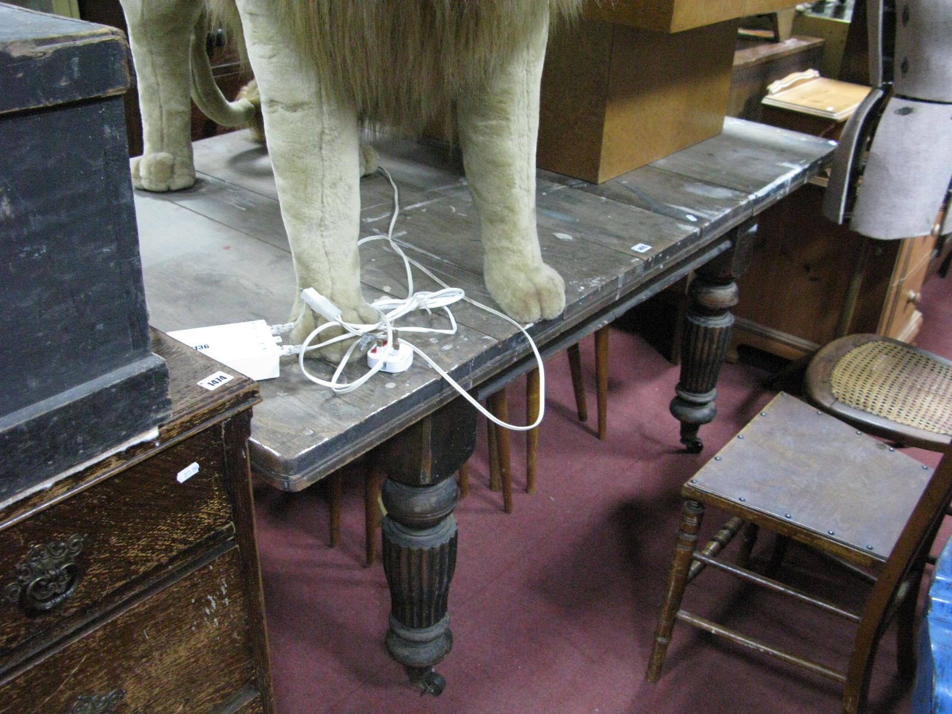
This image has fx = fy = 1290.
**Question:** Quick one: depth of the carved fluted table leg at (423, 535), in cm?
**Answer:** 278.4 cm

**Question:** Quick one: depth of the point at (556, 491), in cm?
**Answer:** 390.6 cm

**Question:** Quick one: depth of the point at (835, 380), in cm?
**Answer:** 358.9 cm

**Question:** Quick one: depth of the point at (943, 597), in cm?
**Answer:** 226.0 cm

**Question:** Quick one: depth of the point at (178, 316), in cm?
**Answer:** 274.2 cm

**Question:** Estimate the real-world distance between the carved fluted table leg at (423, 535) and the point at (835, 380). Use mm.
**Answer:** 1409 mm

